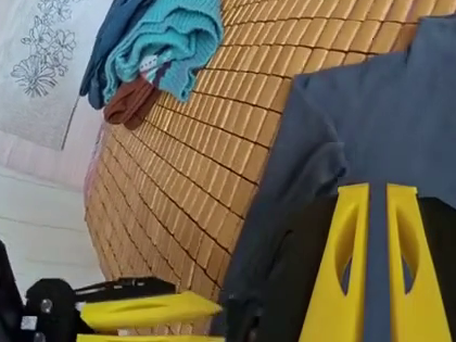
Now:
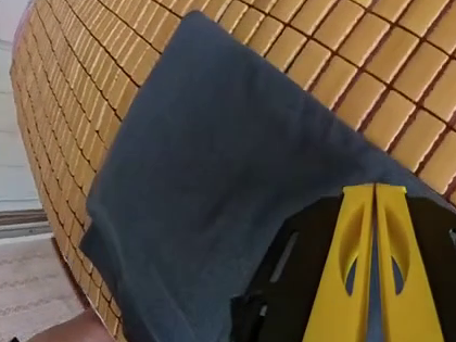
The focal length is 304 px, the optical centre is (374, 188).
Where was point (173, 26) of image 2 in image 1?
[248, 192]
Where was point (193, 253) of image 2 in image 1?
out of view
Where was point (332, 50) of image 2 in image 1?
hidden
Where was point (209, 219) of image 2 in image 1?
out of view
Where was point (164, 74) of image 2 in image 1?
[249, 240]
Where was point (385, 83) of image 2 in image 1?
out of view
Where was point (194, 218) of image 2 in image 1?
out of view
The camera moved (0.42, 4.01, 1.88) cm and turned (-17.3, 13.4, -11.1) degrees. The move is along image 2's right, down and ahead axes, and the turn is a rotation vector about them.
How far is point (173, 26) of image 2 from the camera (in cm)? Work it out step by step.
Match in image 1: (248, 192)
Lens distortion: too large to triangulate
Depth ≈ 21.8 cm
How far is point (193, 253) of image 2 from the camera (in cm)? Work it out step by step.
Match in image 1: out of view, so can't triangulate
Depth ≈ 20.8 cm
